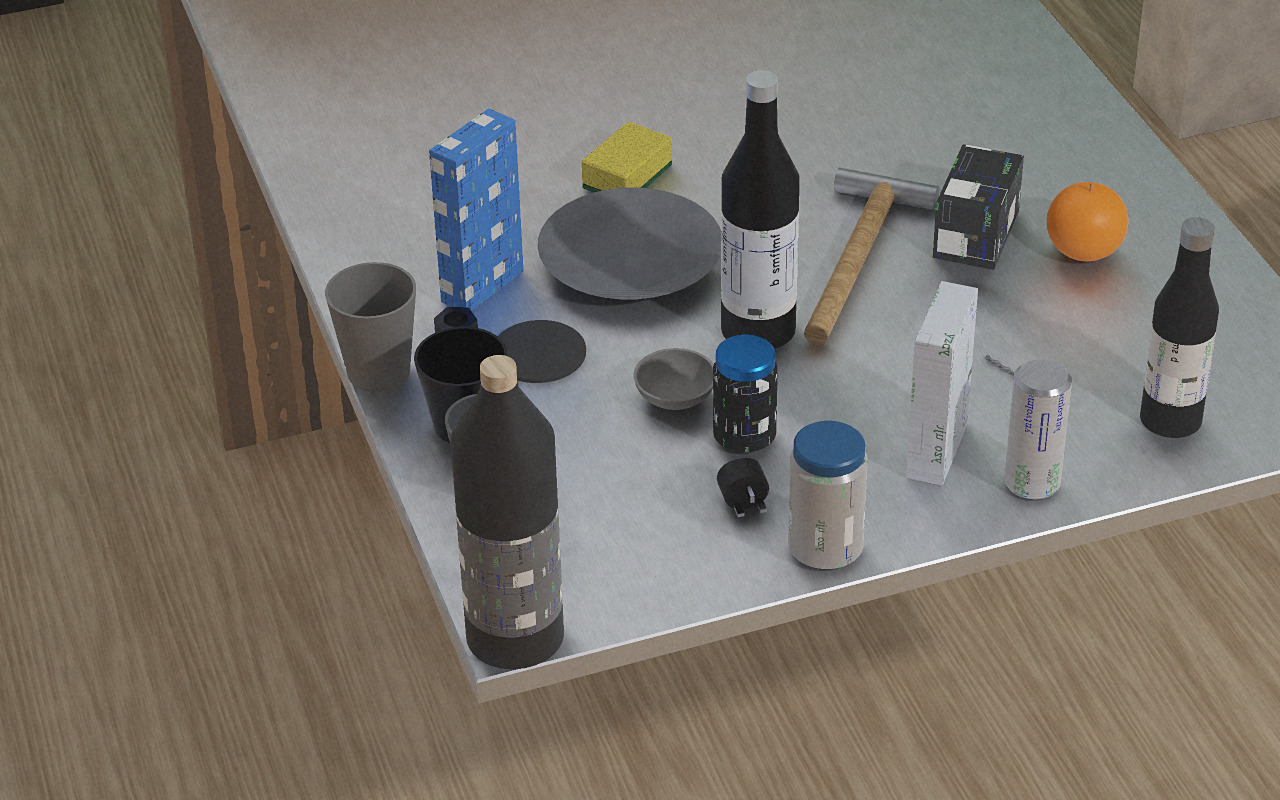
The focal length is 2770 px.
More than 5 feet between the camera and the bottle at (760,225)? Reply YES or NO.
YES
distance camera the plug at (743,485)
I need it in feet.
Approx. 8.5 feet
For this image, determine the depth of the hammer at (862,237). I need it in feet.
Approx. 9.5 feet
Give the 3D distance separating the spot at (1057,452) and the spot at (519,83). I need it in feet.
Approx. 2.9 feet
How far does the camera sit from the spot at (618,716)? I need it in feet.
Approx. 11.8 feet
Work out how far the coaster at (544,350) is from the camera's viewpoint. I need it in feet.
Approx. 9.1 feet
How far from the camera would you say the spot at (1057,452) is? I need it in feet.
Approx. 8.4 feet
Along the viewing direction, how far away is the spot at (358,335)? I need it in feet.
Approx. 8.8 feet
